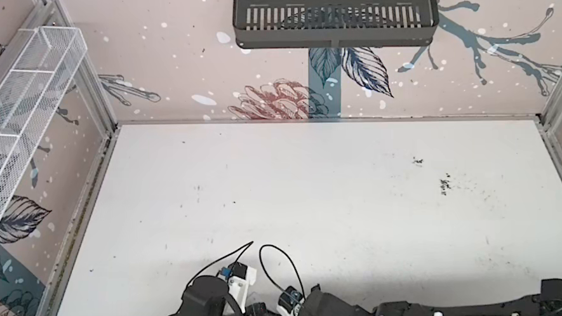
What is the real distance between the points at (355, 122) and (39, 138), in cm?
77.4
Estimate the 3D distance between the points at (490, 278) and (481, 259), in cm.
4.1
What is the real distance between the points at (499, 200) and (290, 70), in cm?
59.7
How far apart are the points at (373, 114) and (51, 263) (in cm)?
87.2
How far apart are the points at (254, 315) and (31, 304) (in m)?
0.52
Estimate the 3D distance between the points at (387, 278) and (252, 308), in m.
0.32
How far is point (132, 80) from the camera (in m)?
1.20
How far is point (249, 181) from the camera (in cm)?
112.9
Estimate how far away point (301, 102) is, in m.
1.26
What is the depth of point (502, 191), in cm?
110.0
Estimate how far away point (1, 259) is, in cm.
87.0
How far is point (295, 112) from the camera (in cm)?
128.1
